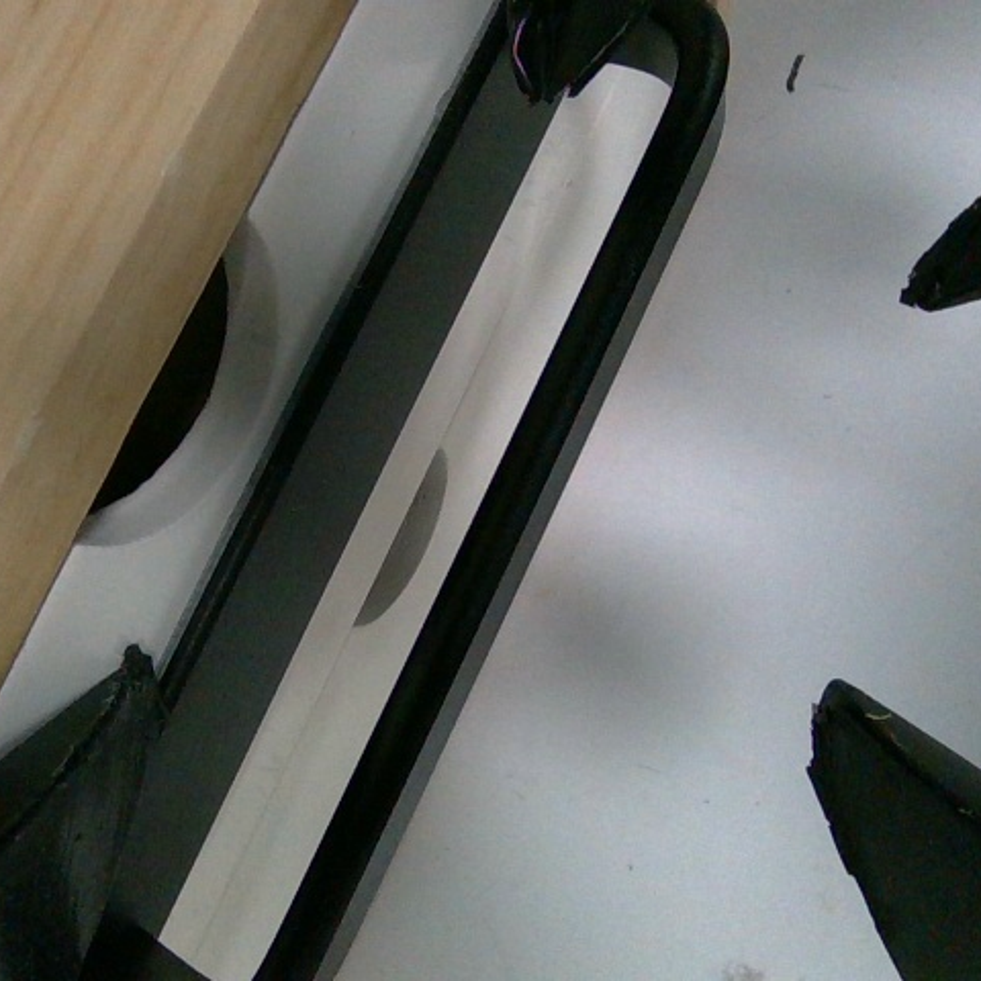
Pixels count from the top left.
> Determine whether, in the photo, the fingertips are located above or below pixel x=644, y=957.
Above.
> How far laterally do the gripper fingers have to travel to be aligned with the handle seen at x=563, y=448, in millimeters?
14 mm to the right.
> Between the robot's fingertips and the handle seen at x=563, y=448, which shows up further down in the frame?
The robot's fingertips.
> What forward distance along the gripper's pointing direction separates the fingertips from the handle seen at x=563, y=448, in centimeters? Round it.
Approx. 2 cm.
